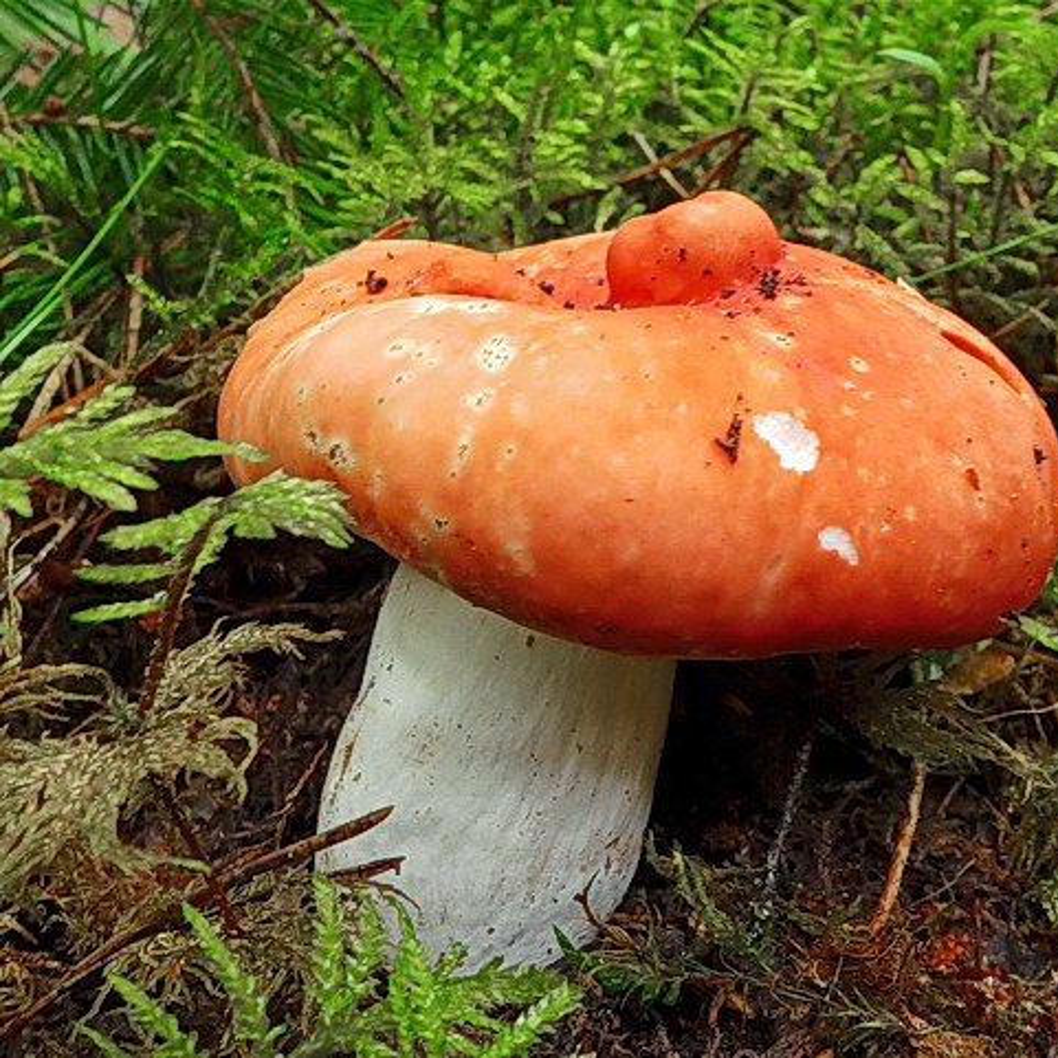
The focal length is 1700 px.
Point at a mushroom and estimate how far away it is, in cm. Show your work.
Location: (623, 522)
Edge pixels: (333, 759), (973, 331)
Size in the image = sqrt((973 - 333)**2 + (759 - 331)**2) = 770 px
True size ~ 8.6 cm
Depth = focal length * true size / size in the image = 1700 * 8.6 / 770 = 19.0 cm
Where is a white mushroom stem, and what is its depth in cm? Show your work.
Location: (496, 773)
Edge pixels: (408, 566), (557, 953)
Size in the image = sqrt((557 - 408)**2 + (953 - 566)**2) = 415 px
True size ~ 5.3 cm
Depth = focal length * true size / size in the image = 1700 * 5.3 / 415 = 21.7 cm
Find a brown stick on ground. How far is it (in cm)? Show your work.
Location: (900, 847)
Edge pixels: (876, 933), (922, 764)
Size in the image = sqrt((922 - 876)**2 + (933 - 764)**2) = 175 px
True size ~ 2.4 cm
Depth = focal length * true size / size in the image = 1700 * 2.4 / 175 = 23.3 cm
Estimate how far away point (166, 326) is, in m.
0.253
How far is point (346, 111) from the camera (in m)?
0.285
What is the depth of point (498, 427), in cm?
18.0
